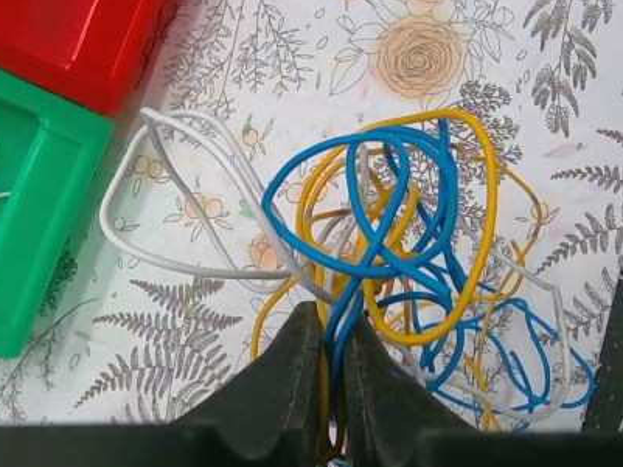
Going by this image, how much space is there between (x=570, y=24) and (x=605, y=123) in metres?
0.048

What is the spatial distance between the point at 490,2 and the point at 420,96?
0.054 m

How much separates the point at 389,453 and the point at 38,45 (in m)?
0.336

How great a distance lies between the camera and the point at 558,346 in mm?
255

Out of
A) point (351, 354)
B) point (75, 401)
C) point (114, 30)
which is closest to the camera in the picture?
point (351, 354)

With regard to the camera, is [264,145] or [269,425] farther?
[264,145]

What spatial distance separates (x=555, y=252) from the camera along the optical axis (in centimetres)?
26.0

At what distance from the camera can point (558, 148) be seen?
0.869ft

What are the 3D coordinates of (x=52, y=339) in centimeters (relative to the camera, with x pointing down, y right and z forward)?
(5.4, -13.2, 31.3)

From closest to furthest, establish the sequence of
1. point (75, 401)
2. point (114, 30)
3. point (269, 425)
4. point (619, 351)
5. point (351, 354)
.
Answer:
point (269, 425), point (351, 354), point (619, 351), point (114, 30), point (75, 401)

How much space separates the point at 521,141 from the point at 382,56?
7.6 centimetres

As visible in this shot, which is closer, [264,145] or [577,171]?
[577,171]

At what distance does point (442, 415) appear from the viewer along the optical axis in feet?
0.268

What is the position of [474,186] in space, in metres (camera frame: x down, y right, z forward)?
(-0.021, 0.073, 0.272)

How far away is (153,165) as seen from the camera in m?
0.311

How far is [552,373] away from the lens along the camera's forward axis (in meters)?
0.255

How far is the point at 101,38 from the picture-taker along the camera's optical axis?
10.97 inches

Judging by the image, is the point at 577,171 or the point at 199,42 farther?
the point at 199,42

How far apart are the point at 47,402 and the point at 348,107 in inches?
8.27

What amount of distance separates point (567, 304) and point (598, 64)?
0.353ft

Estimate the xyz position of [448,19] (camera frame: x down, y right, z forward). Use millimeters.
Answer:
(-100, 64, 284)

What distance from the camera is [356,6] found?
0.969 feet

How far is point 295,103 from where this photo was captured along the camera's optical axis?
0.974 ft
